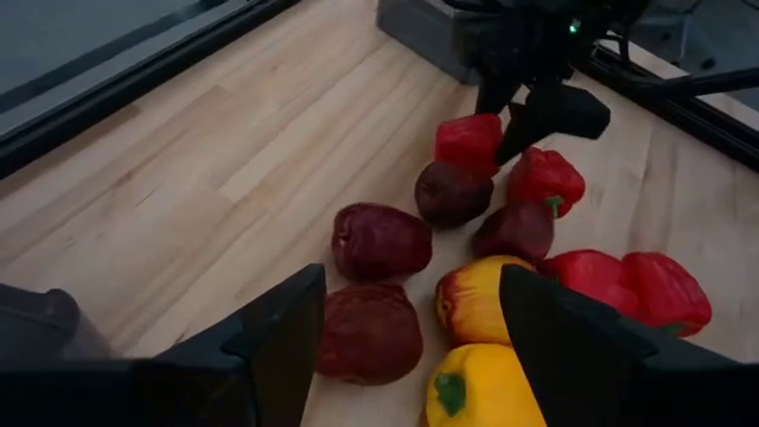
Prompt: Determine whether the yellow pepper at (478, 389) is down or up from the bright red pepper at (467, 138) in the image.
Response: down

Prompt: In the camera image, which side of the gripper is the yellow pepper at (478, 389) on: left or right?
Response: right

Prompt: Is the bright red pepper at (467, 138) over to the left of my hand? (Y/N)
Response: N

